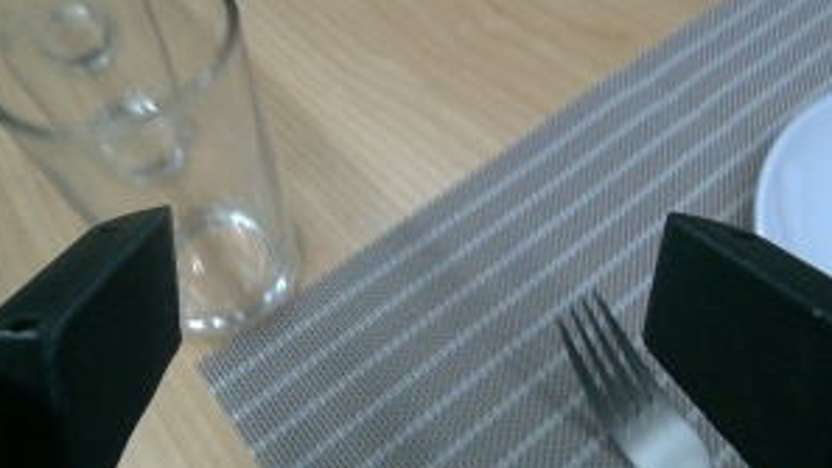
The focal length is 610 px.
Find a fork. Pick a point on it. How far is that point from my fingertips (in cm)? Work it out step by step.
Where the fingertips would meet: pixel (399, 262), depth ~ 11.2 cm
Fork: pixel (640, 421), depth ~ 18.6 cm
Ahead = object depth - fingertip depth = 18.6 - 11.2 = 7.4 cm
Right of the fingertips ~ 8.0 cm
Down from the fingertips ~ 5.5 cm
Total distance = sqrt(ahead**2 + right**2 + down**2) = sqrt(7.4**2 + 8.0**2 + 5.5**2) = 12.2 cm
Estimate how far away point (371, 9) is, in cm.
31.6
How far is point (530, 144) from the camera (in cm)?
25.6
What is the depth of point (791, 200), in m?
0.21
